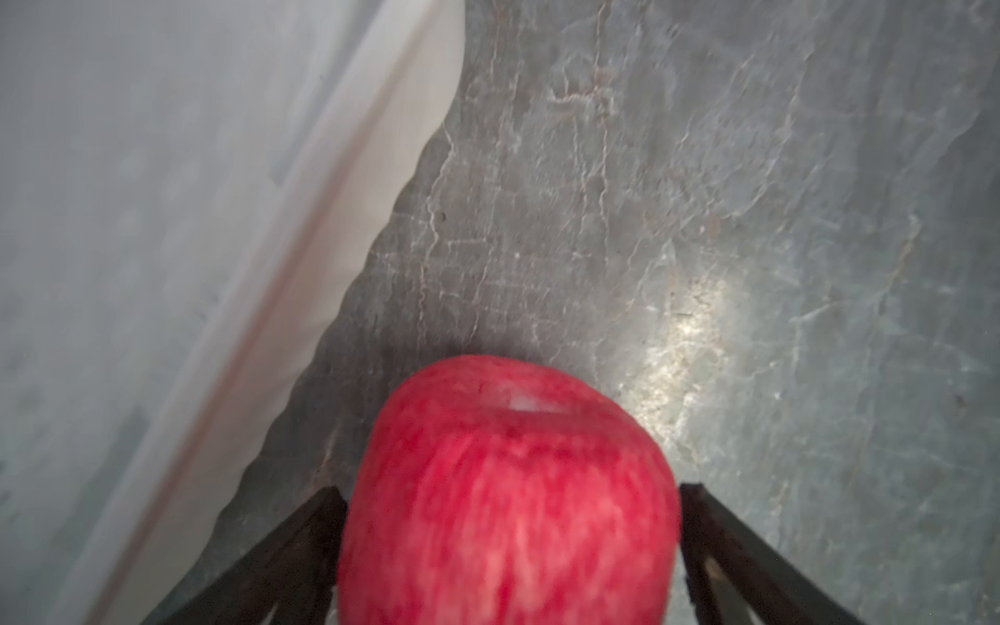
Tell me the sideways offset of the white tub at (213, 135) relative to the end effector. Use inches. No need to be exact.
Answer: 4 in left
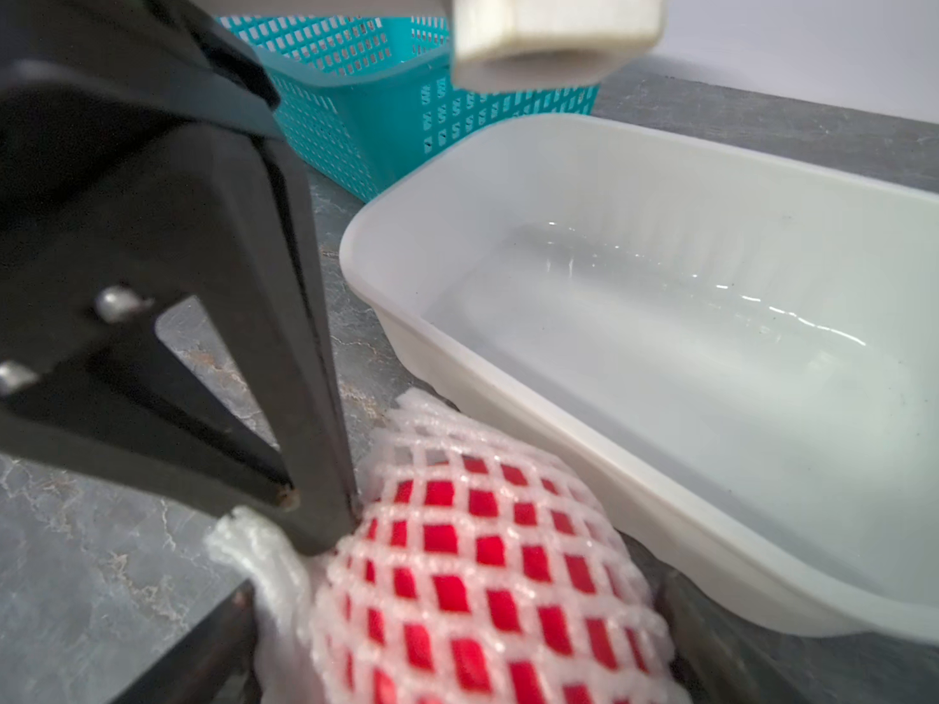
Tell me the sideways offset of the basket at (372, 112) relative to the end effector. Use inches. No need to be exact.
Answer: 2 in left
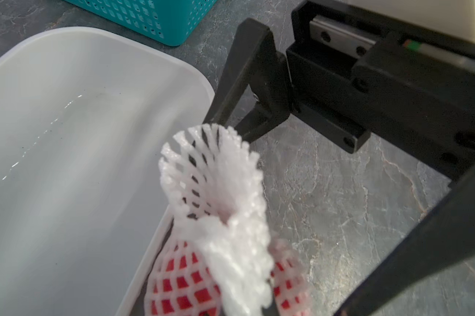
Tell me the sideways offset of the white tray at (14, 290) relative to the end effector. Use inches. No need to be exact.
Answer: 6 in left
